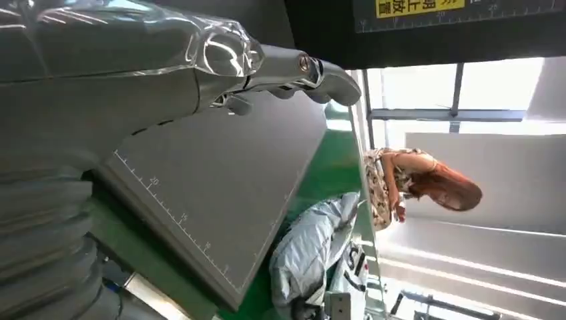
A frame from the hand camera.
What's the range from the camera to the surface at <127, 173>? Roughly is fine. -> 8 in
